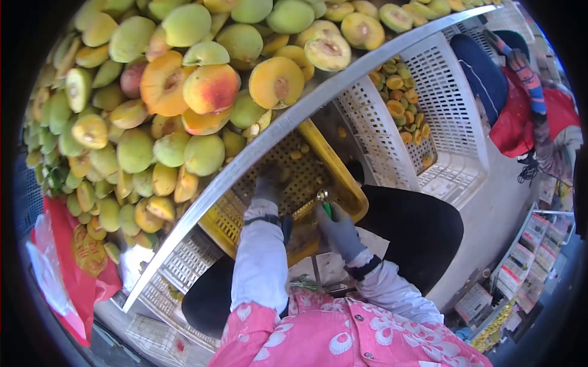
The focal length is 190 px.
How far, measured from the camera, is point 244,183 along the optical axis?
26.07 inches

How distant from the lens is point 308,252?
19.21 inches

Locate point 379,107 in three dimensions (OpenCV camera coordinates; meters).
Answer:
(0.169, -0.183, 0.357)

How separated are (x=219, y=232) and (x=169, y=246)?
0.202 metres

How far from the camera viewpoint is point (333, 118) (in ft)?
1.964

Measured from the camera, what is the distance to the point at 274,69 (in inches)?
6.69

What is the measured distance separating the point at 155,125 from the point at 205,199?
0.126m

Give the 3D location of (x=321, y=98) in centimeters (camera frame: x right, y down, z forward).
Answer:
(2.3, -10.7, 19.6)

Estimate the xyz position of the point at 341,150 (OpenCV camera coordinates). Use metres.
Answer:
(0.138, -0.145, 0.639)

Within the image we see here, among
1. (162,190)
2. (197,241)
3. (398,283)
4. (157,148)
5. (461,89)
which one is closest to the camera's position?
(157,148)

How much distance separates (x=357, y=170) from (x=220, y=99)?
1.919 ft

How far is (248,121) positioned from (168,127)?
112mm

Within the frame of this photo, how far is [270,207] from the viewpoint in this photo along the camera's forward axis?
414 millimetres

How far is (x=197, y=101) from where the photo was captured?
152 millimetres

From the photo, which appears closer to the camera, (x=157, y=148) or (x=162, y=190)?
(x=157, y=148)

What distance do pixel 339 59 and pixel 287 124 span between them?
10.1 cm

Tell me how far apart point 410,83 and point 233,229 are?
79.2 cm

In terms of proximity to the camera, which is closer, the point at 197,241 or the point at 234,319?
the point at 234,319

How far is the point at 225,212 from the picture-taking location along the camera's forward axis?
52.9cm

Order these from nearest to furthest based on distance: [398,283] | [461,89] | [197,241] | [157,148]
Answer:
[157,148]
[398,283]
[461,89]
[197,241]

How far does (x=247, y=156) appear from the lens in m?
0.208

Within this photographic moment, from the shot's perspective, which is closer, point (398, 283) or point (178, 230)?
point (178, 230)

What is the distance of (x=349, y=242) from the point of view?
1.177ft
